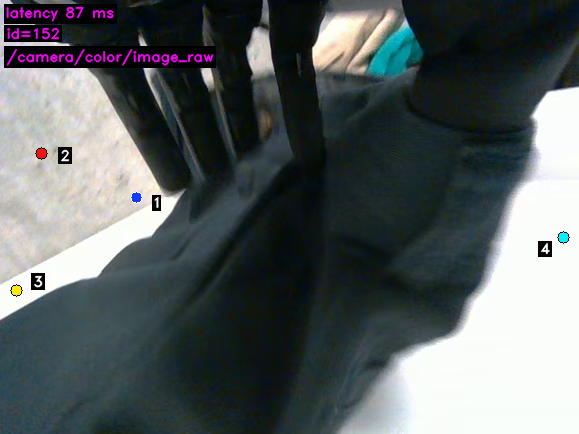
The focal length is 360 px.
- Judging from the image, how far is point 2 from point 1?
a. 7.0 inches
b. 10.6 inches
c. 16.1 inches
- a
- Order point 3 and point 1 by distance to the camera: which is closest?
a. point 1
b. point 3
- b
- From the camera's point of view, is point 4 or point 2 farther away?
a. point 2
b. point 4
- a
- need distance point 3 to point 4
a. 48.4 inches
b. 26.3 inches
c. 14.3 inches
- b
